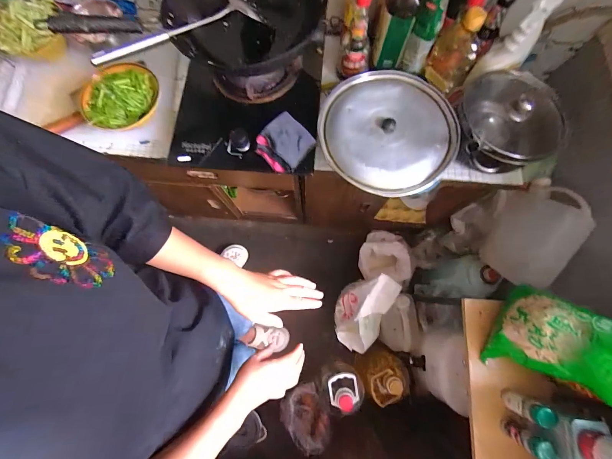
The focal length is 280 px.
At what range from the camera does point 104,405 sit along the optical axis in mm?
223

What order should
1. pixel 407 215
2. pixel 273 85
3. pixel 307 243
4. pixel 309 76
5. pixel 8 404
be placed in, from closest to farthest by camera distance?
pixel 8 404
pixel 273 85
pixel 309 76
pixel 407 215
pixel 307 243

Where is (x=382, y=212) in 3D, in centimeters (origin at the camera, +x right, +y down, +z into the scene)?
(34.5, -7.5, 125.4)

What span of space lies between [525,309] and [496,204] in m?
0.48

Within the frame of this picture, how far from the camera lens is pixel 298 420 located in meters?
1.07

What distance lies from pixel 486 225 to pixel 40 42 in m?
1.42

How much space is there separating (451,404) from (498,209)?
648mm

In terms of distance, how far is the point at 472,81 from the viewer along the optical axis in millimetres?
687

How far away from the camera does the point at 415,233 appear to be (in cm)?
130.6

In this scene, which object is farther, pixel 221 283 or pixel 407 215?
pixel 407 215

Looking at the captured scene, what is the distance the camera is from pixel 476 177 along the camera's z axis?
0.70 metres

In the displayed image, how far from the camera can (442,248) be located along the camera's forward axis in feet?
3.75

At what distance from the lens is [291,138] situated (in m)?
0.63

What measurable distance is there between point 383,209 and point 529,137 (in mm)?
577

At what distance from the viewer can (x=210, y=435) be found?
14.41 inches

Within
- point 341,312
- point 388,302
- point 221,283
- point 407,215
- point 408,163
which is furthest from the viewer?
point 407,215

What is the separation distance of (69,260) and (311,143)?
1.611 ft

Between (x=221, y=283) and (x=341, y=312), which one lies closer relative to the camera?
(x=221, y=283)

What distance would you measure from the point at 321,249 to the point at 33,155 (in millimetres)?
1187

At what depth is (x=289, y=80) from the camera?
0.66 m

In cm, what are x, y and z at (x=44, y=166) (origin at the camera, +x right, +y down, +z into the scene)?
(-24.1, -5.8, 25.7)

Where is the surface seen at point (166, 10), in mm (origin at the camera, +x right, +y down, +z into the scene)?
(-285, -446, 568)

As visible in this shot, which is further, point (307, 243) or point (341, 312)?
point (307, 243)
